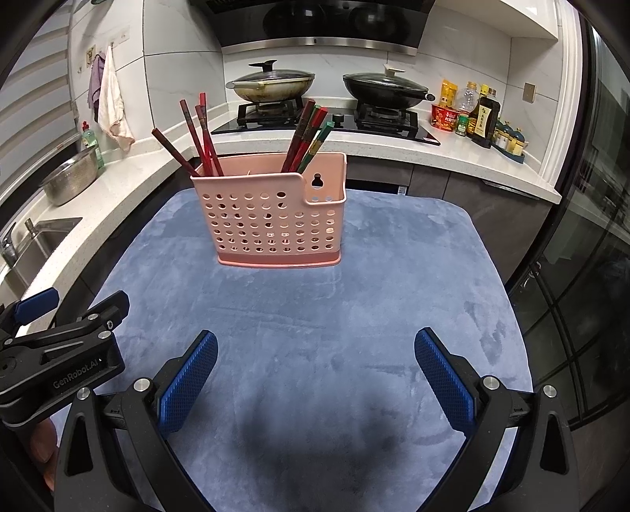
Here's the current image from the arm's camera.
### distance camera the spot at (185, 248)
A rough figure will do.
Maybe 38 cm.

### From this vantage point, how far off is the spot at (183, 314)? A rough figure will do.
Somewhere near 29 cm.

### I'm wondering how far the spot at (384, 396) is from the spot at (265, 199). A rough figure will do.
About 25 cm apart.

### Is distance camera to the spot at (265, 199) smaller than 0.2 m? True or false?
False

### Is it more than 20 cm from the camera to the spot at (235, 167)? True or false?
True

